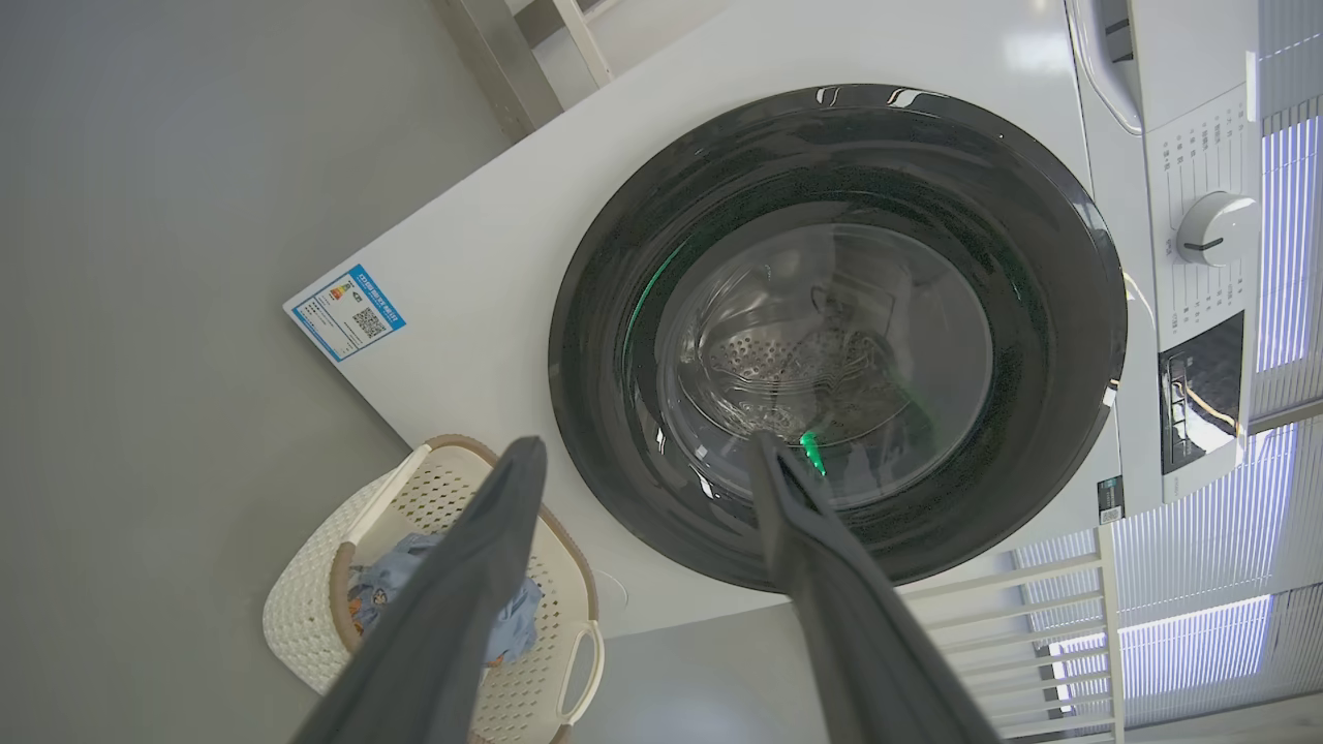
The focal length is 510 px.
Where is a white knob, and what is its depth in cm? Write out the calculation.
Position in the image: (1216, 226)
Opposite edges: (1217, 191), (1217, 266)
Size in pixels = 266 - 191 = 75 px
Real size ~ 5.4 cm
Distance = focal length * real size / size in pixels = 510 * 5.4 / 75 = 36.7 cm
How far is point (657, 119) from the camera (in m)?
0.36
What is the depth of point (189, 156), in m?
0.47
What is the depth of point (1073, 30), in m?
0.31
